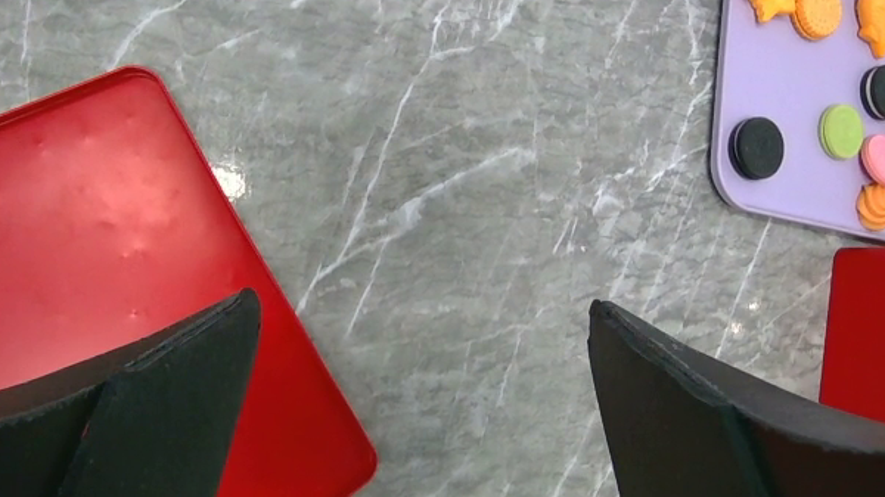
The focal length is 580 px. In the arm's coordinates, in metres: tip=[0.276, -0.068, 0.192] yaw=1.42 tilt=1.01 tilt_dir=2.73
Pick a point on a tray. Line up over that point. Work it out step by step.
Tray: at (778, 61)
Spot straight below the gripper: (309, 295)
Offset right in the picture ≈ 0.352 m
Offset up in the picture ≈ 0.186 m
Picture right, in the arm's axes = (cos(yaw), sin(yaw)) = (cos(1.42), sin(1.42)) = (0.150, 0.989)
Picture up, in the arm's axes = (-sin(yaw), cos(yaw)) = (-0.989, 0.150)
Move = offset right * picture right + offset up * picture up = 0.352 * (0.150, 0.989) + 0.186 * (-0.989, 0.150) = (-0.131, 0.376) m
Goal = tip + move = (0.276, -0.068) + (-0.131, 0.376) = (0.145, 0.308) m
Length of the move = sqrt((-0.131)^2 + 0.376^2) = 0.398 m
Lined up already (within 0.02 m)? 0.398 >= 0.02, so no
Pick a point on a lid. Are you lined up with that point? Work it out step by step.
Lid: at (93, 224)
Spot straight below the gripper: (309, 295)
Offset right in the picture ≈ -0.105 m
Offset up in the picture ≈ 0.034 m
Picture right, in the arm's axes = (cos(yaw), sin(yaw)) = (cos(1.42), sin(1.42)) = (0.150, 0.989)
Picture up, in the arm's axes = (-sin(yaw), cos(yaw)) = (-0.989, 0.150)
Move = offset right * picture right + offset up * picture up = -0.105 * (0.150, 0.989) + 0.034 * (-0.989, 0.150) = (-0.049, -0.099) m
Goal = tip + move = (0.276, -0.068) + (-0.049, -0.099) = (0.227, -0.167) m
Length of the move = sqrt((-0.049)^2 + (-0.099)^2) = 0.110 m
Lined up (within 0.02 m)? 0.110 >= 0.02, so no
